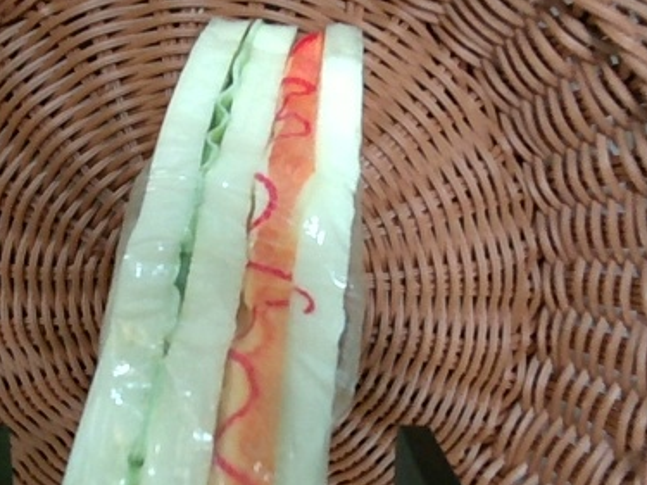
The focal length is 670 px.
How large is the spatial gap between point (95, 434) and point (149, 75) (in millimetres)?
122

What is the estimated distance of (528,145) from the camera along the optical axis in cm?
22.0

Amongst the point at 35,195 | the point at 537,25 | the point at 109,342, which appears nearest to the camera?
the point at 109,342

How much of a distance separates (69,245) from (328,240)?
0.11 m

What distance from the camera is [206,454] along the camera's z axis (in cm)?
12.5

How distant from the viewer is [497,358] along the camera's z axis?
0.784ft

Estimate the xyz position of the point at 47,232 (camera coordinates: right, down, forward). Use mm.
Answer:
(-94, -3, 219)

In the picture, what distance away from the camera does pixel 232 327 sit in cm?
13.8

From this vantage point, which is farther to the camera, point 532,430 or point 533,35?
point 532,430

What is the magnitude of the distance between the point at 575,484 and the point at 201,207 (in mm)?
150

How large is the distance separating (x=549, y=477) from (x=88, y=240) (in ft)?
0.56

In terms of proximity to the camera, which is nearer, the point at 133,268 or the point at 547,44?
the point at 133,268

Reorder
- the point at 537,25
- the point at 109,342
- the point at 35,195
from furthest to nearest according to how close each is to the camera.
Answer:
1. the point at 35,195
2. the point at 537,25
3. the point at 109,342

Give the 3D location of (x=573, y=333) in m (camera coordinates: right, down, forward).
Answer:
(0.081, 0.030, 0.227)

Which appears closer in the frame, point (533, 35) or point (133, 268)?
point (133, 268)

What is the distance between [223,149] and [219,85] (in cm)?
2.2

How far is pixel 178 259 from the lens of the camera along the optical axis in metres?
0.14

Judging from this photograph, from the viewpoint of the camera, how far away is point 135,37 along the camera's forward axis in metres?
0.20

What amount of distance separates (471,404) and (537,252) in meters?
0.06

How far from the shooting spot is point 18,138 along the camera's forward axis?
21.0 cm

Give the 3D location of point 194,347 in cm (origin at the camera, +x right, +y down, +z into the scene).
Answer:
(-2.6, 2.1, 13.4)

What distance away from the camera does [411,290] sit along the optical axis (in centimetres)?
23.1

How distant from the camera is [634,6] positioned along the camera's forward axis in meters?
0.17
